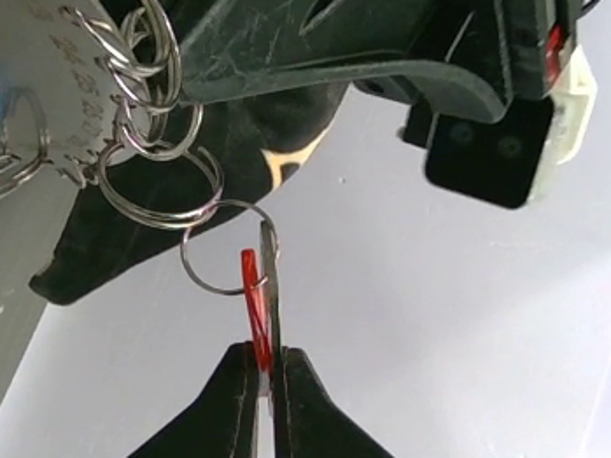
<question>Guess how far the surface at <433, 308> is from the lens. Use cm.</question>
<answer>72.7</answer>
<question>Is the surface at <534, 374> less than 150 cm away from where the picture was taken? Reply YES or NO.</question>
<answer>YES</answer>
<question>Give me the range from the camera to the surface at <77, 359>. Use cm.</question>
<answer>70.5</answer>
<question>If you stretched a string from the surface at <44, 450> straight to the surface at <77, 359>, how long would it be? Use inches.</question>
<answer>3.9</answer>
